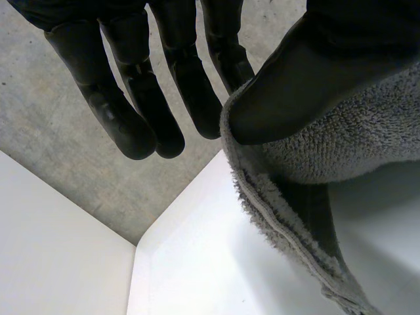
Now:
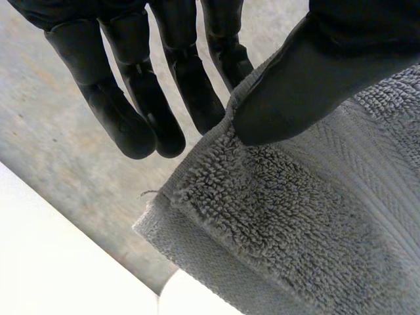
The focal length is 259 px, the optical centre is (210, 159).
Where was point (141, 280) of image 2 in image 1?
[117, 232]
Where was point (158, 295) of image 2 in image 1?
[135, 246]
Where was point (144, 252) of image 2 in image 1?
[118, 204]
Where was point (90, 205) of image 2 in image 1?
[55, 156]
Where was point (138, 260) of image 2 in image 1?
[112, 213]
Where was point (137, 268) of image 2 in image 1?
[112, 221]
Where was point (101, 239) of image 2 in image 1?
[70, 192]
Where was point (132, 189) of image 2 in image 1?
[99, 139]
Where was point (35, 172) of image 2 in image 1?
out of view
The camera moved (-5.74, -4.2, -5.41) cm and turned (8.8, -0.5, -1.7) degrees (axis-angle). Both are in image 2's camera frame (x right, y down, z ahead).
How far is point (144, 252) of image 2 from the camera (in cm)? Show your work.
In image 1: (118, 204)
Lens distortion: small
Corrected for the turn = (118, 204) rotated by (-8.8, 0.5, 1.7) degrees = (115, 243)
Disparity in x = 115 - 144 = -29 px
Pixels from centre = 115 - 210 = -95 px
Depth = (focal length * move right - pixels from centre * move ahead) / disparity = (259 * (-5.74) - (-95) * (-5.41)) / (-29) = (-1486.66 - 513.95) / (-29) = -2000.61 / (-29) = 69.0 cm
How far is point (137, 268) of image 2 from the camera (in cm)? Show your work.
In image 1: (112, 221)
Lens distortion: small
Corrected for the turn = (112, 221) rotated by (-8.8, 0.5, 1.7) degrees = (107, 262)
Disparity in x = 107 - 137 = -30 px
Pixels from centre = 107 - 210 = -103 px
Depth = (focal length * move right - pixels from centre * move ahead) / disparity = (259 * (-5.74) - (-103) * (-5.41)) / (-30) = (-1486.66 - 557.23) / (-30) = -2043.89 / (-30) = 68.1 cm
